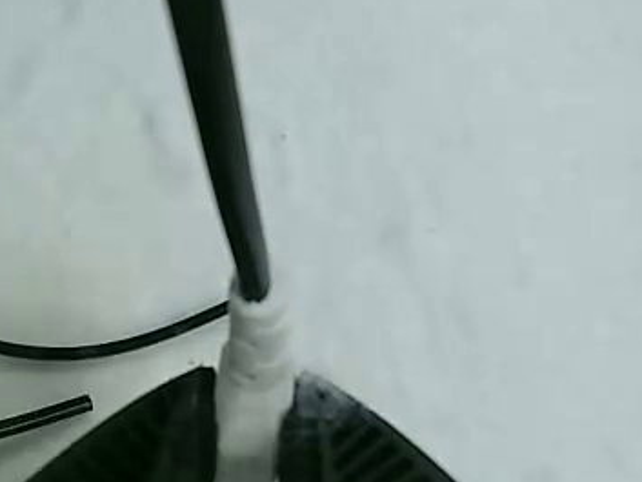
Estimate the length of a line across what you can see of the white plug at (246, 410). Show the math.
Actual size: about 1.0 cm
Edge pixels: (217, 406), (284, 415)
Size in the image = sqrt((284 - 217)^2 + (415 - 406)^2) = 68 px
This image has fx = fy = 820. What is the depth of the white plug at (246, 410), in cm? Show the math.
Depth = focal length * actual size / size in the image = 820 * 1.0 / 68 = 12.1 cm
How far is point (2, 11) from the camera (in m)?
0.232
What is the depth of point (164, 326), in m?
0.209
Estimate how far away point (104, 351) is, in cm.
20.8
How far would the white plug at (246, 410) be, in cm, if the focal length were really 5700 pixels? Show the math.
Depth = focal length * actual size / size in the image = 5700 * 1.0 / 68 = 83.8 cm
